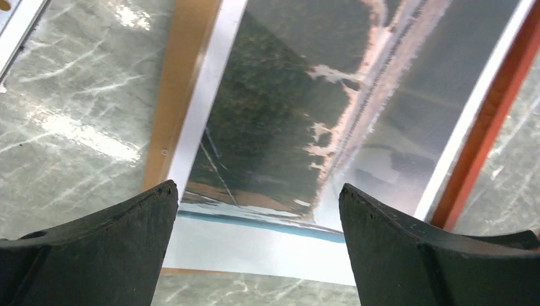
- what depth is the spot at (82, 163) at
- I'd estimate 7.8 in.
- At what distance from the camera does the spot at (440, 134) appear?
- About 12.5 in from the camera.
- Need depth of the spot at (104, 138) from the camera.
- Estimated at 7.8 in.
